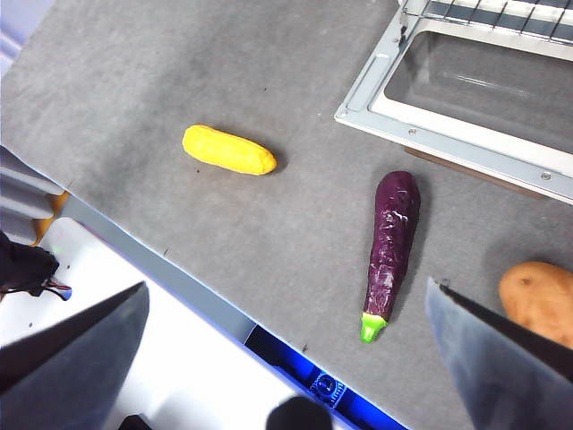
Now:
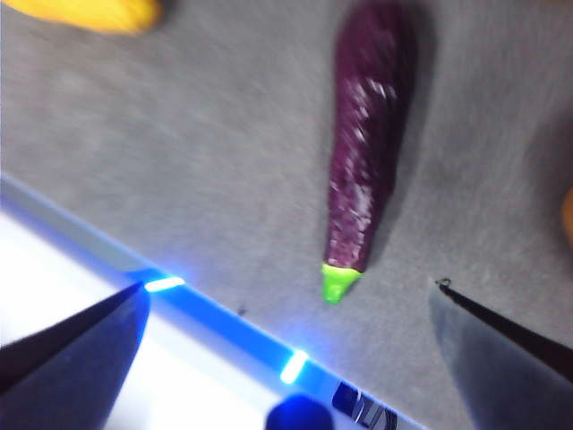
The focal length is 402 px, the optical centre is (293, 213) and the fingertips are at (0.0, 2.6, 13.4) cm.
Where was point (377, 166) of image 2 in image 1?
[398, 256]
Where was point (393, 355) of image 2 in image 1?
[403, 382]
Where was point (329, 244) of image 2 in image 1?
[368, 300]
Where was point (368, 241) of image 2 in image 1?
[391, 301]
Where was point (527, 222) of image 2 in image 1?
[484, 301]
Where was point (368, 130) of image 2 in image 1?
[393, 236]
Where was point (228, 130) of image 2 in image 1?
[308, 234]
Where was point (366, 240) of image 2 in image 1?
[390, 299]
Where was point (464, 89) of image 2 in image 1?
[447, 223]
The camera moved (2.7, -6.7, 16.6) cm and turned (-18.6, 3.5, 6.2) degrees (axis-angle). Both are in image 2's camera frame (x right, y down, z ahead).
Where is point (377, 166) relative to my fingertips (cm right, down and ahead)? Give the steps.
Same point in image 1: (398, 256)
Lens distortion: small
With the camera's turn undone = (398, 256) rotated by (18.6, -3.5, -6.2) degrees = (371, 114)
Disparity in y = 114 − 166 = -52 px
Pixels from centre = 114 − 213 = -99 px
Depth = (focal length × move down − pixels from centre × move ahead) / disparity = (402 × (-6.7) − (-99) × 16.6) / (-52) = (-2693.4 − (-1643.4)) / (-52) = -1050 / (-52) = 20.2 cm
Right of the camera = (x − centre x) × depth / focal length = (377 − 293) × 20.2 / 402 = 4.2 cm
Down from the camera = (y − centre y) × depth / focal length = (166 − 213) × 20.2 / 402 = -2.4 cm
From the fingertips = (right, down, depth) − fingertips = (4.2, -2.4, 20.2) − (0.0, 2.6, 13.4) = (4.2, -5.0, 6.8) cm
Between the fingers? no
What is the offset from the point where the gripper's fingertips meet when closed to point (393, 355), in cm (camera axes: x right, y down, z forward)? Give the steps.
Same point in image 1: (403, 382)
Lens distortion: small
With the camera's turn undone = (403, 382) rotated by (18.6, -3.5, -6.2) degrees = (379, 231)
Disparity in y = 231 − 355 = -124 px
Pixels from centre = 231 − 213 = 18 px
Depth = (focal length × move down − pixels from centre × move ahead) / disparity = (402 × (-6.7) − 18 × 16.6) / (-124) = (-2693.4 − 298.8) / (-124) = -2992.2 / (-124) = 24.1 cm
Right of the camera = (x − centre x) × depth / focal length = (393 − 293) × 24.1 / 402 = 6.0 cm
Down from the camera = (y − centre y) × depth / focal length = (355 − 213) × 24.1 / 402 = 8.5 cm
From the fingertips = (right, down, depth) − fingertips = (6.0, 8.5, 24.1) − (0.0, 2.6, 13.4) = (6.0, 5.9, 10.7) cm
Between the fingers? no
